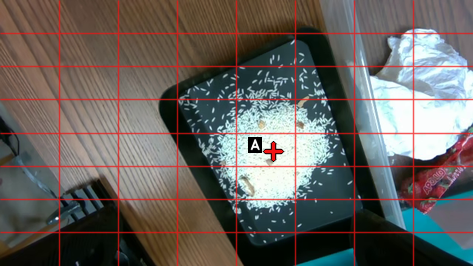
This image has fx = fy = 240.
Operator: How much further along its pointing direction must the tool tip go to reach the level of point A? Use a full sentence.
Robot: In the pointing direction, the distance still to close between the jaws and point A is 195 millimetres.
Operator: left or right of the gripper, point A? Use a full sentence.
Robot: With the gripper as reference, point A sits to the right.
